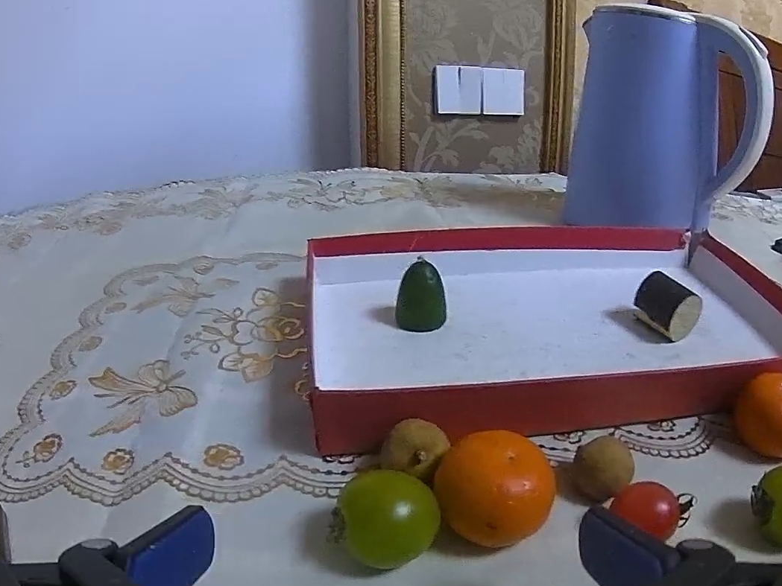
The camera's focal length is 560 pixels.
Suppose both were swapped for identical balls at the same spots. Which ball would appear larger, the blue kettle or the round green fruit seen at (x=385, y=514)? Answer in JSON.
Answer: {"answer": "the round green fruit"}
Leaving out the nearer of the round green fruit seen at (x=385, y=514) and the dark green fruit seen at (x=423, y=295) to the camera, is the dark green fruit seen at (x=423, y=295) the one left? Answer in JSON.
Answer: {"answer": "yes"}
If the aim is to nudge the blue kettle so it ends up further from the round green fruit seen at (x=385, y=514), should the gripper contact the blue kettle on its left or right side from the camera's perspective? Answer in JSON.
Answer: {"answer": "left"}
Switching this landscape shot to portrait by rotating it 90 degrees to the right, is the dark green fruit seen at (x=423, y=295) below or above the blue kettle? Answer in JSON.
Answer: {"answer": "above"}
